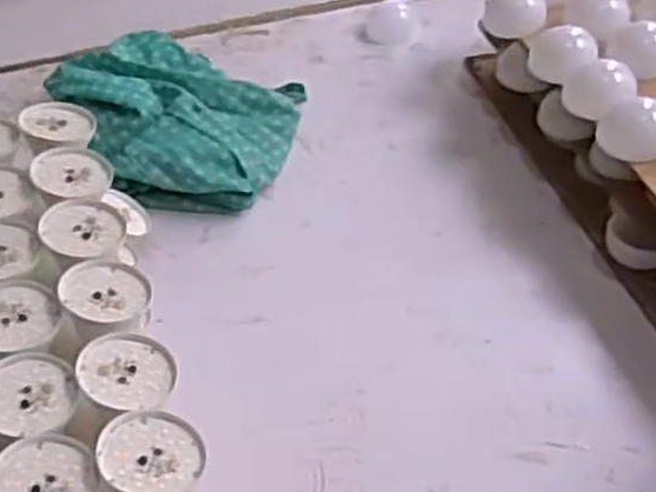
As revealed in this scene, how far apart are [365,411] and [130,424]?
28.0cm

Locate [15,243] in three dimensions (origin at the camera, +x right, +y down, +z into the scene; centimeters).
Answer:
(-23.5, -0.2, 60.3)

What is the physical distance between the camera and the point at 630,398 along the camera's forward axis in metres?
0.750

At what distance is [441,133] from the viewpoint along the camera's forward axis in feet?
3.279

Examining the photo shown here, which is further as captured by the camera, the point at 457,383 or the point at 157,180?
the point at 157,180

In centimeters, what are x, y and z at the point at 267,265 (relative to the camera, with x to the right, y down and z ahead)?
(-6.3, 2.1, 83.8)

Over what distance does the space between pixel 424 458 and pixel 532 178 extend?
14.41 inches

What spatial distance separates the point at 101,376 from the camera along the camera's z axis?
20.53 inches

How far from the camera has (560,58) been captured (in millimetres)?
897

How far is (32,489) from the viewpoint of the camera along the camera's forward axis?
0.459 m

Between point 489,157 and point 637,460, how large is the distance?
0.381 meters

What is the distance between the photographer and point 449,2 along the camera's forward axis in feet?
3.837

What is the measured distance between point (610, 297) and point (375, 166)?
282 mm

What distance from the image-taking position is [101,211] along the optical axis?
2.088 feet

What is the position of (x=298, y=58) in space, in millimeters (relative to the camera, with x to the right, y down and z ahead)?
(-43, -238, 1104)

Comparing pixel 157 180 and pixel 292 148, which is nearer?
pixel 157 180

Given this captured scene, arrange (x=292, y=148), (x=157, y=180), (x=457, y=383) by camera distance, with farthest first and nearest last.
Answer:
(x=292, y=148)
(x=157, y=180)
(x=457, y=383)

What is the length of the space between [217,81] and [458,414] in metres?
0.486

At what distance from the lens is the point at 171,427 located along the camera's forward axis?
1.660ft

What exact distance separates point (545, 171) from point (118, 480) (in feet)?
2.081

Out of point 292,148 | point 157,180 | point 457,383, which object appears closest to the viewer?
point 457,383

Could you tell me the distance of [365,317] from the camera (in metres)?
0.801
